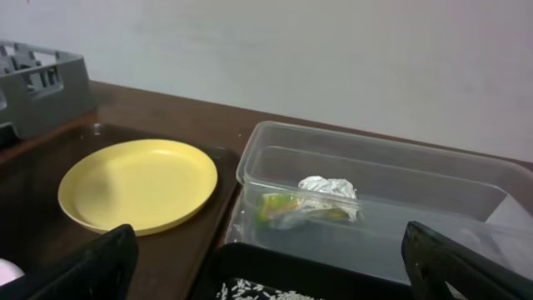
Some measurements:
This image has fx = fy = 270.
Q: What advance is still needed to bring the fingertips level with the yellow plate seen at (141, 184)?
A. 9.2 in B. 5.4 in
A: A
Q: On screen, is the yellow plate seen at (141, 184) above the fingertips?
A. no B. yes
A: B
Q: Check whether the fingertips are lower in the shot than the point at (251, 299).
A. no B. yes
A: A
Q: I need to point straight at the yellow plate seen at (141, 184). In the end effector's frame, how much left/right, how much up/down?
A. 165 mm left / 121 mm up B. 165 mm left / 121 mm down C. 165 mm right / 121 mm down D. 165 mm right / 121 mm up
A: B
